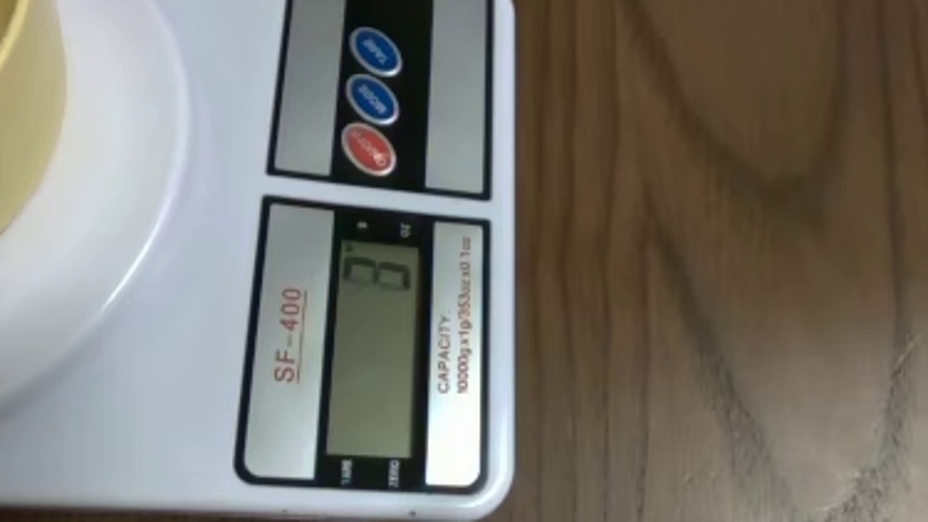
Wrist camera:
Please give distance of the scale seen at (214, 345) from the grey display seen at (377, 265).
4.2cm
How wide does the grey display seen at (377, 265) measure?
Approximately 1.8cm.
Estimate the physical length of the grey display seen at (377, 265) from the picture.
It's 5.0cm long.
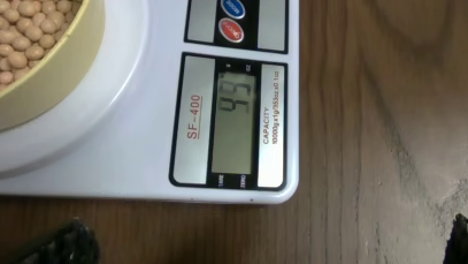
Please give distance of the grey display seen at (235, 93) from the scale seen at (171, 128).
3.6cm
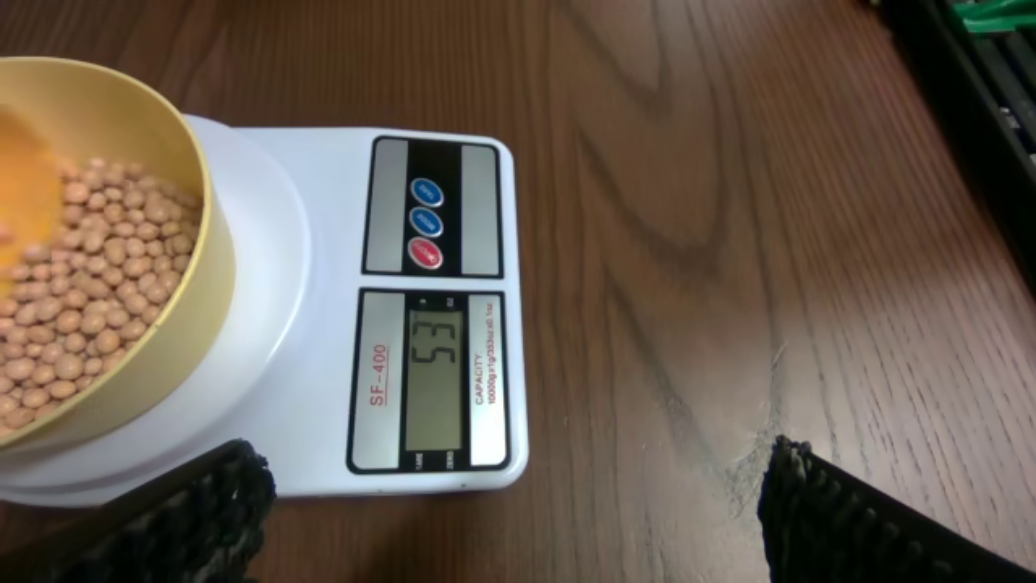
Please give distance of the scale seen at (361, 370) from the grey display seen at (437, 326).
3.2cm
